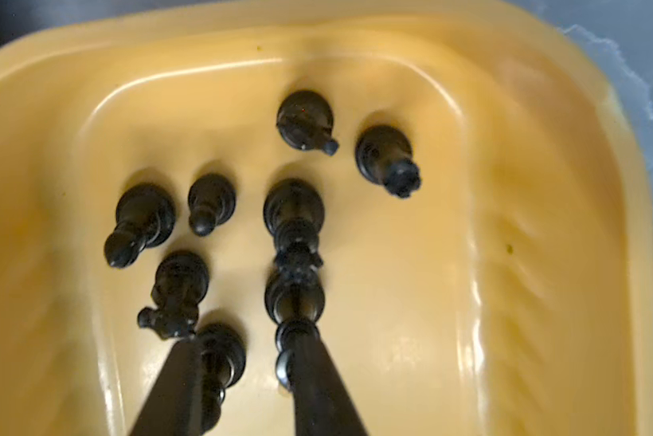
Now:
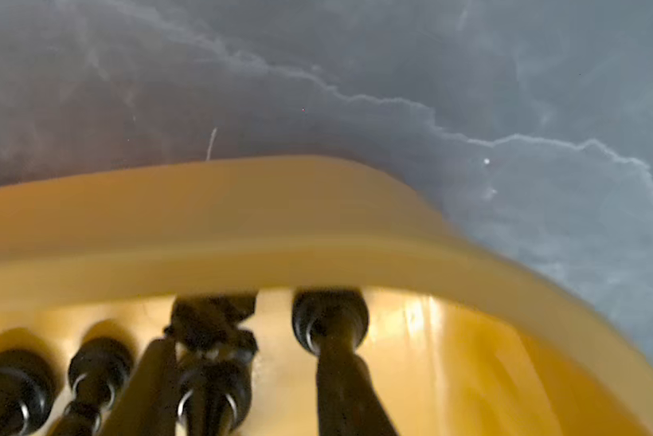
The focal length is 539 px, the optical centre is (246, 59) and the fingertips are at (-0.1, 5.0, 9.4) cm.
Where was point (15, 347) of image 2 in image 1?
[147, 181]
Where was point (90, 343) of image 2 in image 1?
[201, 179]
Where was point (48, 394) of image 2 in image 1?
[172, 216]
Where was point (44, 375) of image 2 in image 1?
[169, 200]
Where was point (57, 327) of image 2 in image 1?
[177, 166]
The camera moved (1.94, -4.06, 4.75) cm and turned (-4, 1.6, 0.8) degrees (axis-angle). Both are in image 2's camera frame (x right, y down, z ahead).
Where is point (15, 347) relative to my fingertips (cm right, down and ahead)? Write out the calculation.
In image 1: (147, 181)
Lens distortion: small
Without the rotation = (147, 181) rotated by (4, -1.6, -0.8) degrees = (134, 144)
Disparity in y = 144 - 347 = -203 px
Pixels from centre = 144 - 59 = 85 px
Depth = (focal length · move down - pixels from centre · move ahead) / disparity = (539 · (-4.06) - 85 · 4.75) / (-203) = (-2188.34 - 403.75) / (-203) = -2592.09 / (-203) = 12.8 cm
Right of the camera ≈ -5.5 cm
Down from the camera ≈ 6.4 cm
From the fingertips = (right, down, depth) - fingertips = (-5.5, 6.4, 12.8) - (-0.1, 5.0, 9.4) = (-5.4, 1.4, 3.4) cm
Would the fingertips close on that exact spot? no
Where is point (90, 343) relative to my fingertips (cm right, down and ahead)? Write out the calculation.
In image 1: (201, 179)
Lens distortion: small
Without the rotation = (201, 179) rotated by (4, -1.6, -0.8) degrees = (188, 141)
Disparity in y = 141 - 343 = -202 px
Pixels from centre = 141 - 59 = 82 px
Depth = (focal length · move down - pixels from centre · move ahead) / disparity = (539 · (-4.06) - 82 · 4.75) / (-202) = (-2188.34 - 389.5) / (-202) = -2577.84 / (-202) = 12.8 cm
Right of the camera ≈ -3.7 cm
Down from the camera ≈ 6.3 cm
From the fingertips = (right, down, depth) - fingertips = (-3.7, 6.3, 12.8) - (-0.1, 5.0, 9.4) = (-3.6, 1.3, 3.4) cm
Would the fingertips close on that exact spot? no
